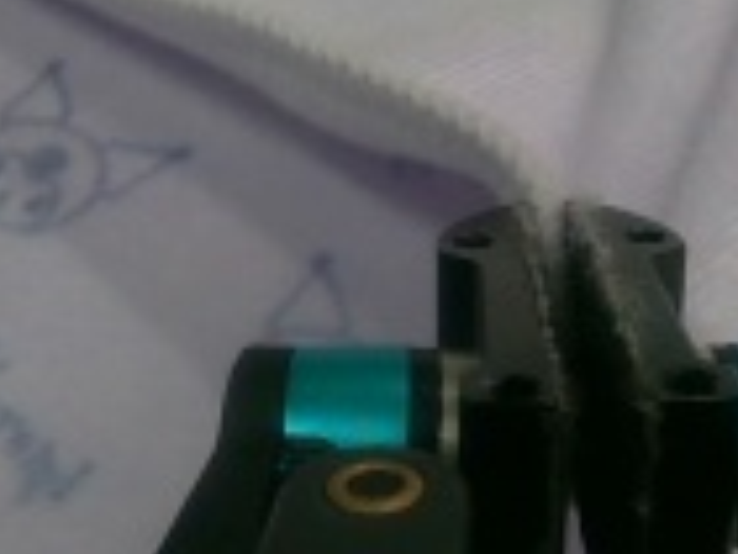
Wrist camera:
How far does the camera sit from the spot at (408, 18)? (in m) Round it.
0.17 metres from the camera.

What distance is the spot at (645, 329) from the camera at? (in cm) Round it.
It's about 8 centimetres away.

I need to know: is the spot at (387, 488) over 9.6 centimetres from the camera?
No.

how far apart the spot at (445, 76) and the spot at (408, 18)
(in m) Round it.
Looks like 0.02 metres.

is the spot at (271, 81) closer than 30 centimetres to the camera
Yes.

